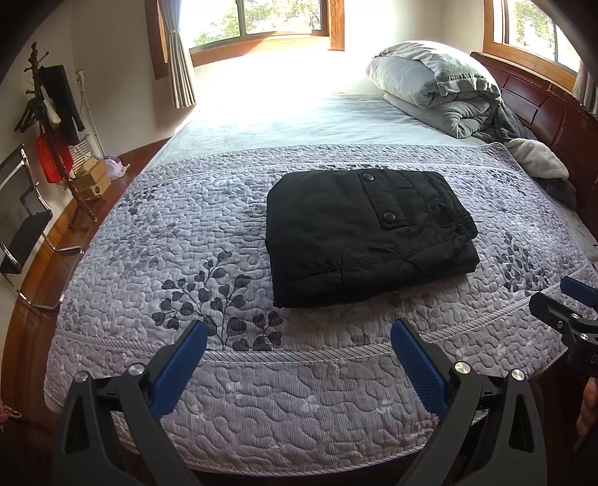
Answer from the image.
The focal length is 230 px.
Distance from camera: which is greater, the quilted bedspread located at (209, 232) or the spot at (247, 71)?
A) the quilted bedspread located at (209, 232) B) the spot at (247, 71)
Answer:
B
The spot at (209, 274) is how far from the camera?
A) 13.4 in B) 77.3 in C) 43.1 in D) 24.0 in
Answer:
A
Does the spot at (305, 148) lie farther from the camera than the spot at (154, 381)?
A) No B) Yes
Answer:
B
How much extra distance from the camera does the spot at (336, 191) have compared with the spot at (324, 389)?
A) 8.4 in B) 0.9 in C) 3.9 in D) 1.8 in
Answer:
C
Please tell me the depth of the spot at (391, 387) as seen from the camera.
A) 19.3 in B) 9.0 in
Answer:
B
